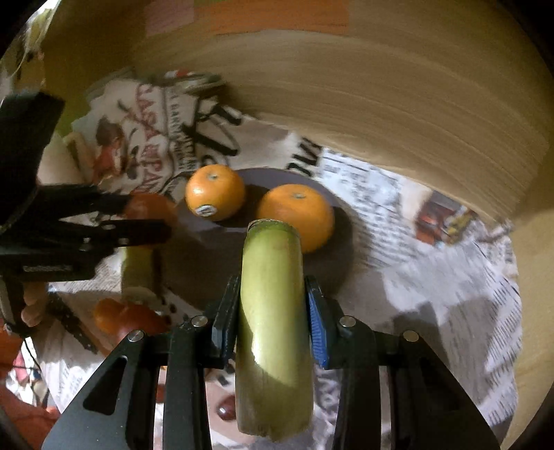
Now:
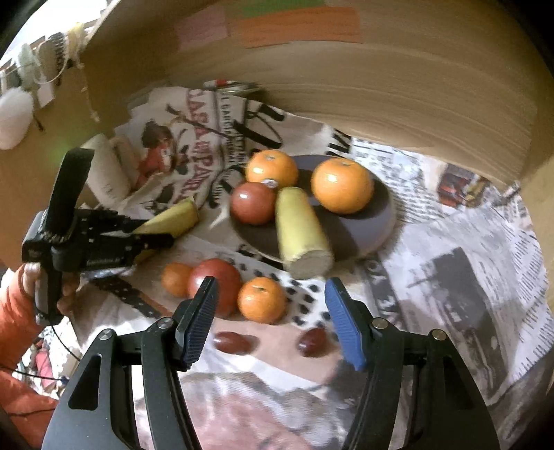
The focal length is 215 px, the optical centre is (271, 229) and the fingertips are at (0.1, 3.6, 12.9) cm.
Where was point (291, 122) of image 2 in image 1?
[250, 127]
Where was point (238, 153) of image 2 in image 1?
[188, 160]
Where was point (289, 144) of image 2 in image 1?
[246, 152]
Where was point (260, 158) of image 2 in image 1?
[201, 176]
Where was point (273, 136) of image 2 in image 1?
[228, 142]
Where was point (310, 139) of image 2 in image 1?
[272, 148]
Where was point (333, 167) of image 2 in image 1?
[284, 198]
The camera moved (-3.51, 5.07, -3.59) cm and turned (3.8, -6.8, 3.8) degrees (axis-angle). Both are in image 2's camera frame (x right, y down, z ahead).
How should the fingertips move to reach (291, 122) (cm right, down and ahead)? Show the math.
Same point in image 1: (250, 127)
Lens distortion: too large to triangulate
Depth by eye ≈ 29.6 cm
Right of the camera ≈ 3.1 cm
Down from the camera ≈ -16.2 cm
Offset = (right, down, depth) − fingertips = (3.1, -16.2, 29.6) − (0.1, 3.6, 12.9) = (3.0, -19.8, 16.7) cm
If I closed now, would that point be between the fingertips? no
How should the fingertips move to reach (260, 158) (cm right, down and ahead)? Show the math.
Same point in image 1: (201, 176)
Lens distortion: small
Without the rotation = (201, 176) rotated by (-3.8, 6.8, -3.8) degrees = (226, 196)
Disparity in y = 196 − 158 = 38 px
Pixels from centre = 196 − 229 = -33 px
Depth = (focal length × move down − pixels from centre × move ahead) / disparity = (215 × 5.07 − (-33) × (-3.59)) / 38 = (1090.05 − 118.47) / 38 = 971.58 / 38 = 25.6 cm
Right of the camera ≈ -1.3 cm
Down from the camera ≈ -8.9 cm
Offset = (right, down, depth) − fingertips = (-1.3, -8.9, 25.6) − (0.1, 3.6, 12.9) = (-1.4, -12.5, 12.7) cm
If I closed now, would that point be between the fingertips? no
